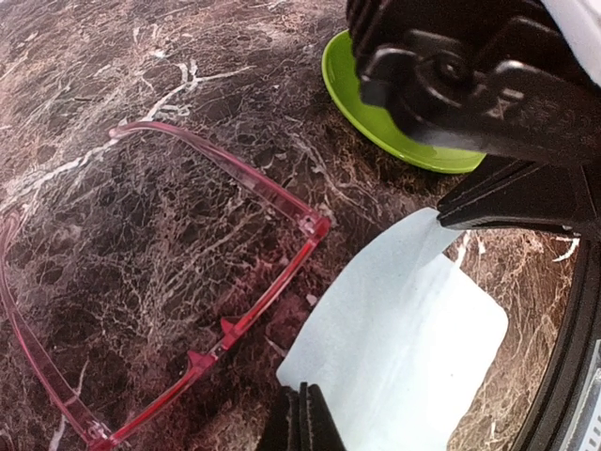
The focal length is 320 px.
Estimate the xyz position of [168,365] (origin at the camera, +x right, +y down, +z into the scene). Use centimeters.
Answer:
(-6.1, 6.9, 14.2)

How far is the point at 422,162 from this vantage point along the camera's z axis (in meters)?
0.186

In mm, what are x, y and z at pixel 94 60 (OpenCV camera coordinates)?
(-161, -135, 204)

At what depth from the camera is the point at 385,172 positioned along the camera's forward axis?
0.201m

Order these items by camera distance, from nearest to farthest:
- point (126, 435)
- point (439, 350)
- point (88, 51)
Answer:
point (126, 435)
point (439, 350)
point (88, 51)

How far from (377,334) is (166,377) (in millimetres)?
108

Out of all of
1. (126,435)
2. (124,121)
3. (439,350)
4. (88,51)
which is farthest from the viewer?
(88,51)

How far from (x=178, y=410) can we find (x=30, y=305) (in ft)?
0.339

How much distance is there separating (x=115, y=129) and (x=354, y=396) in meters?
0.212

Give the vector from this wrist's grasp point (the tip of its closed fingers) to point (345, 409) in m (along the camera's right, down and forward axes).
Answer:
(0.023, 0.034, 0.045)

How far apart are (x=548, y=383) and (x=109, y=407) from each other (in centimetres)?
28.4

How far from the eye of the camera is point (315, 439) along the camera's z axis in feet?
0.205

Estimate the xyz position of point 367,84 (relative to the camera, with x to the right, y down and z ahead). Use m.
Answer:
(0.010, -0.020, 0.041)

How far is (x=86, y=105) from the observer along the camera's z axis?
18.8 centimetres

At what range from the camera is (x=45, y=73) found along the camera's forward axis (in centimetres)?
19.4

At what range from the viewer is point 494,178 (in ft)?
0.342

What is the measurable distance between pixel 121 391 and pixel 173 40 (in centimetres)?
25.0

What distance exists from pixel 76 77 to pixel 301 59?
18.1 cm

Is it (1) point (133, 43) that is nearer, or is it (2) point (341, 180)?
(2) point (341, 180)

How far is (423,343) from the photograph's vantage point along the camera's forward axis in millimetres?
160

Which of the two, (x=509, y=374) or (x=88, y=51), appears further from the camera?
(x=88, y=51)

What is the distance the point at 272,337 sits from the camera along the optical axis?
0.155m

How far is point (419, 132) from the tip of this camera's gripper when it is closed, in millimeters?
87

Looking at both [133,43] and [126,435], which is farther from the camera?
[133,43]

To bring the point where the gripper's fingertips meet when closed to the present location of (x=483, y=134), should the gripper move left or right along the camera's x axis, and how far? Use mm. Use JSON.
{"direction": "right", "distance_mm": 23}

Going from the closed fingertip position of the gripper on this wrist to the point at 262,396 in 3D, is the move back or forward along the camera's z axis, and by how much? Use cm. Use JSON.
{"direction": "forward", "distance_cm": 5.1}

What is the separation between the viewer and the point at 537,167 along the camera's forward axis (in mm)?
84
